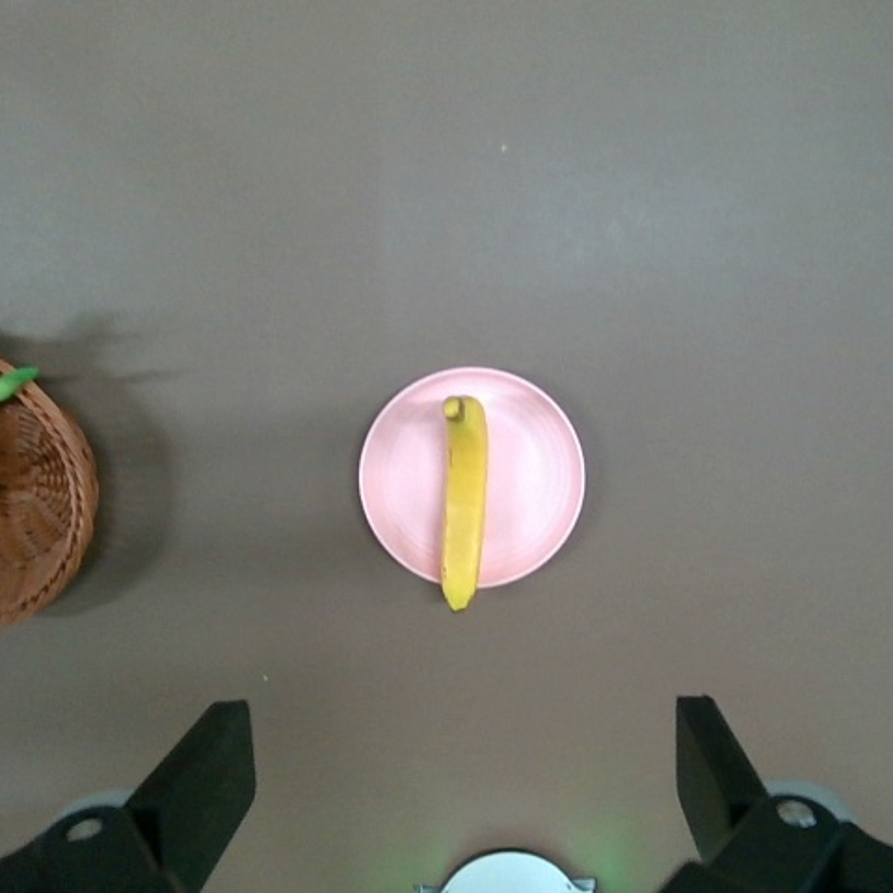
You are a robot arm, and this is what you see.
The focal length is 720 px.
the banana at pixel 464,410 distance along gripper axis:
42.4 cm
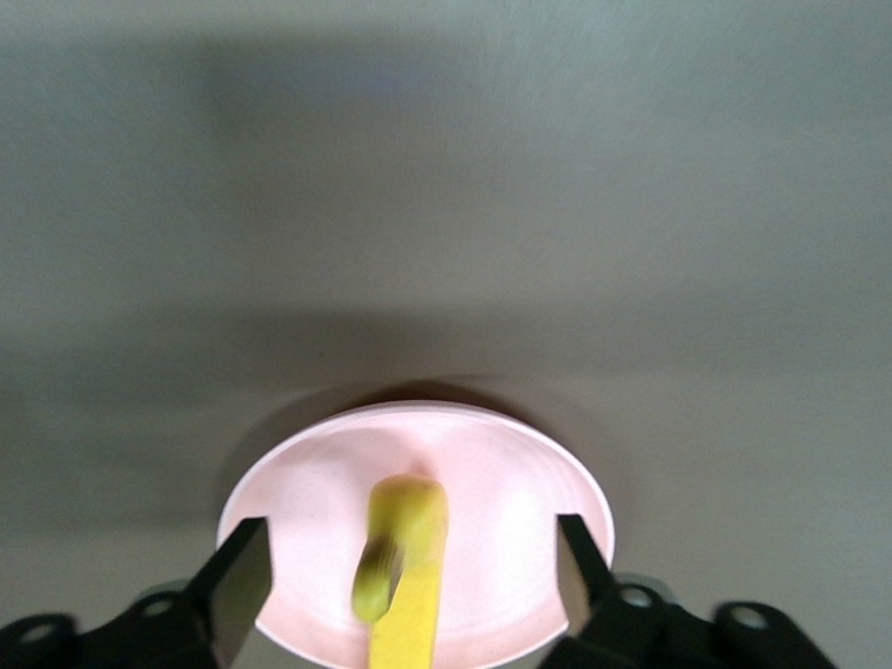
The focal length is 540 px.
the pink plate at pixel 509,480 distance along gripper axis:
10.1 cm
